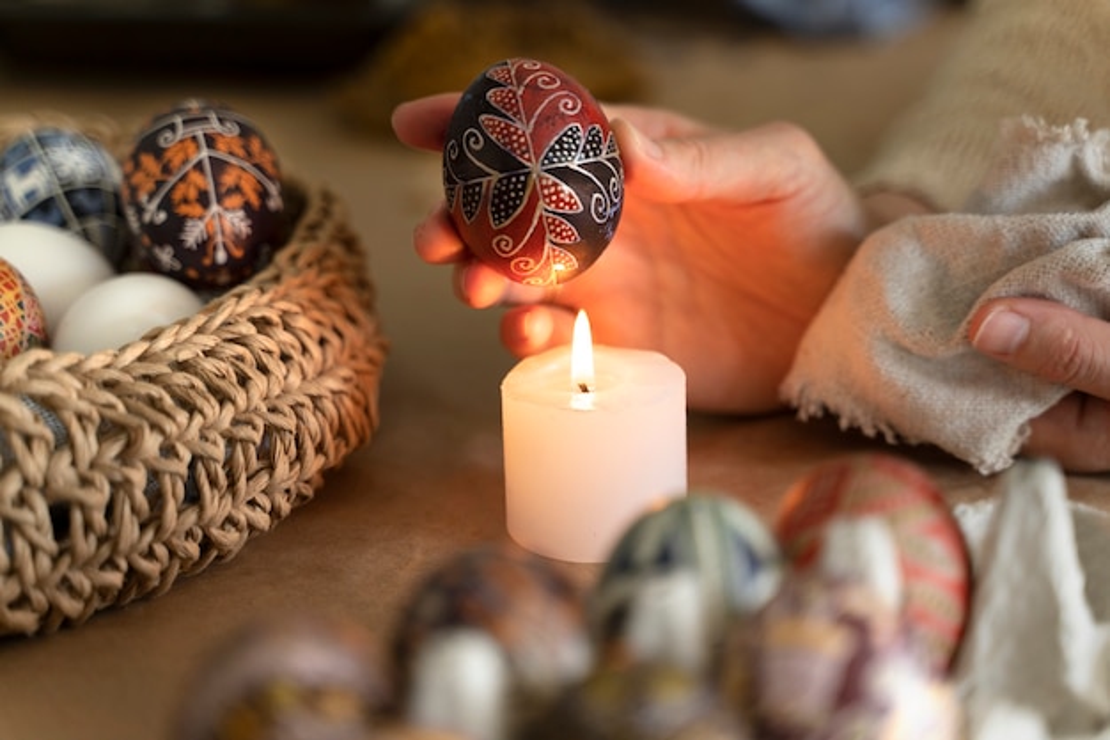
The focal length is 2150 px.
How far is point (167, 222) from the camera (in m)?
0.628
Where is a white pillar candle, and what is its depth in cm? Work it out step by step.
Position in the image: (589, 444)
Edges: (547, 556), (626, 350)
Apparent span = √((626 - 547)² + (556 - 350)²) = 221 px
Real span ≈ 5.9 cm
Depth = focal length · real span / apparent span = 2150 · 5.9 / 221 = 57.4 cm
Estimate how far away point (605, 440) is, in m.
0.568
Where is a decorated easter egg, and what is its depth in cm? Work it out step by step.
Position in the image: (532, 173)
Edges: (509, 59), (555, 283)
Apparent span = √((555 - 509)² + (283 - 59)²) = 229 px
Real span ≈ 5.9 cm
Depth = focal length · real span / apparent span = 2150 · 5.9 / 229 = 55.4 cm
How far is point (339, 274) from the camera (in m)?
0.626
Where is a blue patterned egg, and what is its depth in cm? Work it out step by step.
Position in the image: (683, 581)
Edges: (600, 641), (761, 522)
Apparent span = √((761 - 600)² + (641 - 522)²) = 200 px
Real span ≈ 4.1 cm
Depth = focal length · real span / apparent span = 2150 · 4.1 / 200 = 44.1 cm
